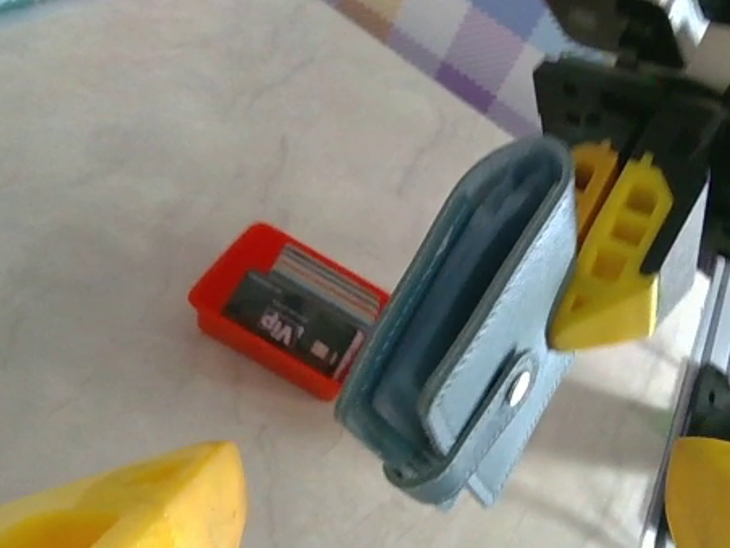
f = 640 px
**How far are the pincers' tips from the red tray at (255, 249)?**
409 mm

**How far to go forward till I'm level with the card holder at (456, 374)?**
43 mm

